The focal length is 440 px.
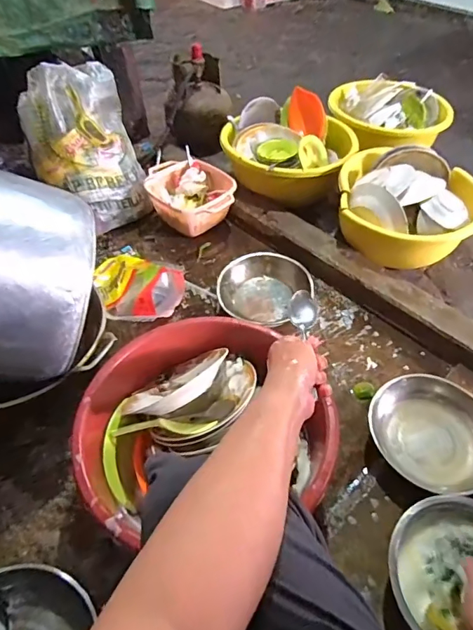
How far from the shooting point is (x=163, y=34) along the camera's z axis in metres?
2.452

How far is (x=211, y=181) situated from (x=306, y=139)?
1.013ft

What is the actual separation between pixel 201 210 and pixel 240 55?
150.9cm

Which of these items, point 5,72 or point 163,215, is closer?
point 163,215

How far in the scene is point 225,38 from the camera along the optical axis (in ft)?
7.820

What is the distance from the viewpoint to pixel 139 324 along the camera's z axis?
42.75 inches

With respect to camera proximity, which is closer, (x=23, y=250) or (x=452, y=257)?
(x=23, y=250)

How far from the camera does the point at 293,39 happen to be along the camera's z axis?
2403 mm

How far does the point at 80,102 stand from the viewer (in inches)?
43.53

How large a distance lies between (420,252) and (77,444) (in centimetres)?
99.2

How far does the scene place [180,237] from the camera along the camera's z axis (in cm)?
130.0

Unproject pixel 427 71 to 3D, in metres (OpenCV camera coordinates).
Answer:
(0.907, -1.158, 2.045)

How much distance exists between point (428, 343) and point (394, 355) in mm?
84

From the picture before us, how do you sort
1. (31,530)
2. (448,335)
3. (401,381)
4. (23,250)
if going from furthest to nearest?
(448,335) → (401,381) → (31,530) → (23,250)

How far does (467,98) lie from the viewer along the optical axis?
6.037 feet

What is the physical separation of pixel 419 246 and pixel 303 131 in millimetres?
513

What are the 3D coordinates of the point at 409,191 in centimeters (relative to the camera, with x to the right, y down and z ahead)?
(45.5, -32.3, 112.8)

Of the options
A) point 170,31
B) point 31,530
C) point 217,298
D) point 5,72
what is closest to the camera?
point 31,530

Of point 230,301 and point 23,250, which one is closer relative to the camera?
point 23,250

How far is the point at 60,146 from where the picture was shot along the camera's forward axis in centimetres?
112.9

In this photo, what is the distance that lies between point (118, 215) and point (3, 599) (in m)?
0.950

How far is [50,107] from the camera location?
43.31 inches

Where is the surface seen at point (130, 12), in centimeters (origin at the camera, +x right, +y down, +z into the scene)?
(-32.4, -92.6, 134.7)
